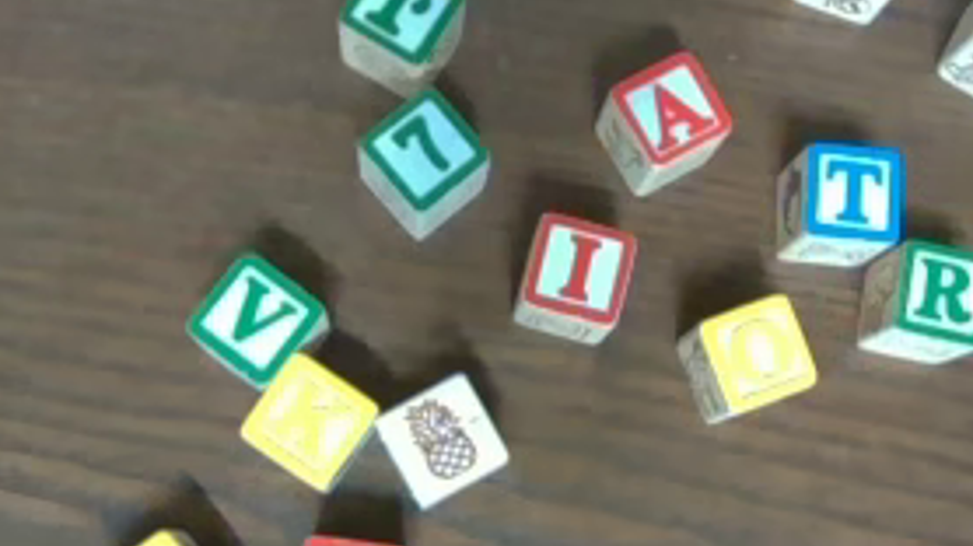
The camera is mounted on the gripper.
Can you confirm whether the yellow-faced cube @ (313, 418) is narrower than 2 centimeters? Reply YES or NO. -> NO.
If the camera stays put, does the yellow-faced cube @ (313, 418) need to go right or left to end up horizontally centred? -> Right.
